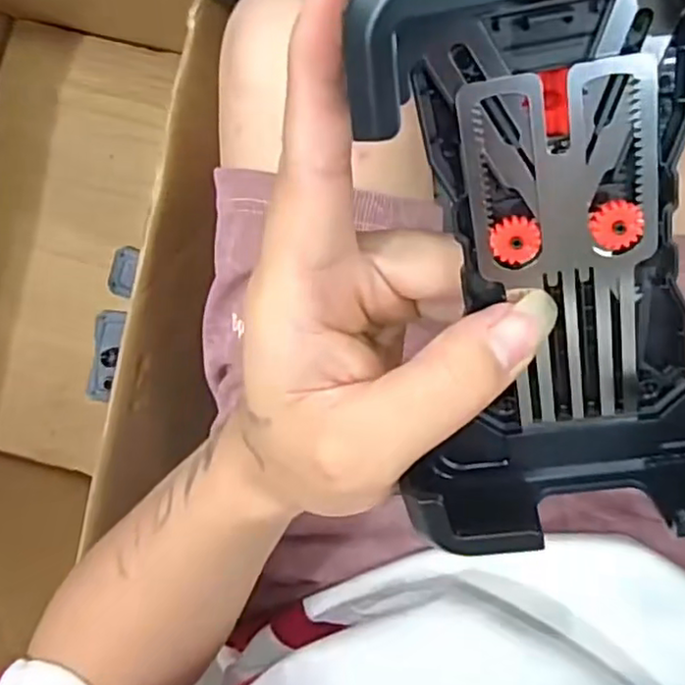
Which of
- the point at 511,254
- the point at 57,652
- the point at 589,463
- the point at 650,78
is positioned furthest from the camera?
the point at 57,652

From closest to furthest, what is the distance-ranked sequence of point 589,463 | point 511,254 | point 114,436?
point 511,254, point 589,463, point 114,436

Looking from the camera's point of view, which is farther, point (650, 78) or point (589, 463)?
point (589, 463)

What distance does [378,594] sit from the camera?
375 mm

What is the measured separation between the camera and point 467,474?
7.30 inches

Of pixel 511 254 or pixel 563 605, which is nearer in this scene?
pixel 511 254

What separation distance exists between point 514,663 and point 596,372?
19.7 cm

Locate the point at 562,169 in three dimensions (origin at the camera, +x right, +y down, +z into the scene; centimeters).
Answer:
(5.1, -4.0, 14.1)

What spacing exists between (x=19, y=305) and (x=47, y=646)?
63.2 cm

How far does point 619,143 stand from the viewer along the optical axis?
140 mm

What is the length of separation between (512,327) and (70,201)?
0.814 m

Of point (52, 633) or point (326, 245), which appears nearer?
point (326, 245)

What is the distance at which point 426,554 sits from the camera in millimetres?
373

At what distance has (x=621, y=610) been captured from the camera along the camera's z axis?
32.7 centimetres

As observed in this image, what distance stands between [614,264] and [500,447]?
0.061 metres

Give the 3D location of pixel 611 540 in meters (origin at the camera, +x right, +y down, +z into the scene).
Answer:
(0.141, 0.099, 0.347)

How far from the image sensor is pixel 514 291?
0.161m

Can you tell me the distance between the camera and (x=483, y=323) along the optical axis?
15.8cm

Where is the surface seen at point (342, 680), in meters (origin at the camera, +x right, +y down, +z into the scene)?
(0.001, 0.148, 0.316)

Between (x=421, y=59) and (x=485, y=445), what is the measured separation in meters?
0.106

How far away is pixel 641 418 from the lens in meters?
0.178

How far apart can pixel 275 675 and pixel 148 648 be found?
0.189ft

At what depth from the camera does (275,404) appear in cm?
17.0
